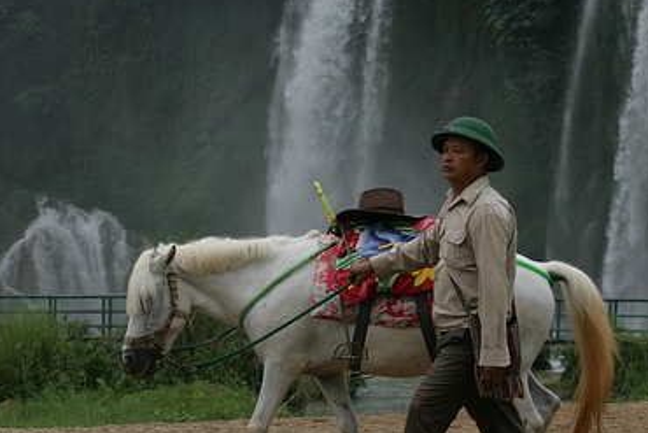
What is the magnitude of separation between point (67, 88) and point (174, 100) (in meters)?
3.79

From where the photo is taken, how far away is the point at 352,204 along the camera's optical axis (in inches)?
1496

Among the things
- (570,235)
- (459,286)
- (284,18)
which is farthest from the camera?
(284,18)

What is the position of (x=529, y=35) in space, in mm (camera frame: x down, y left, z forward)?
(-4219, -4812, 36460)

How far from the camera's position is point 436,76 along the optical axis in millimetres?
38956

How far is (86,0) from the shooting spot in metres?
46.7

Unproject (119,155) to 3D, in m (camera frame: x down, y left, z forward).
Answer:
(-1.76, 5.85, 44.48)

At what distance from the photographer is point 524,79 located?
3681 cm

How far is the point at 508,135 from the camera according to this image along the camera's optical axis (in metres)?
37.1

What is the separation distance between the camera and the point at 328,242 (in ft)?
29.2

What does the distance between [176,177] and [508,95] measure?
10605 millimetres

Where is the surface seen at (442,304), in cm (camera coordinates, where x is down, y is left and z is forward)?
(44, -59, 776)

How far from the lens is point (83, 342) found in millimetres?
17222

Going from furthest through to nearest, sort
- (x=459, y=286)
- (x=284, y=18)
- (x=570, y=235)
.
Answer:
(x=284, y=18)
(x=570, y=235)
(x=459, y=286)

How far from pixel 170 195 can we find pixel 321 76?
620cm

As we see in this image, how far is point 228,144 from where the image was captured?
140ft

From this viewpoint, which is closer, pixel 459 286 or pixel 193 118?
pixel 459 286

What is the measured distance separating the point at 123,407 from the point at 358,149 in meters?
24.2

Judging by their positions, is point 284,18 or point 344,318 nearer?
point 344,318

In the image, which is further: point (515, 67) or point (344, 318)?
point (515, 67)

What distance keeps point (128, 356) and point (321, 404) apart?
8.76m

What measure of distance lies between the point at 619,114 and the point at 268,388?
26.2 meters

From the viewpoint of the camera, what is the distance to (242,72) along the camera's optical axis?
43.1 meters
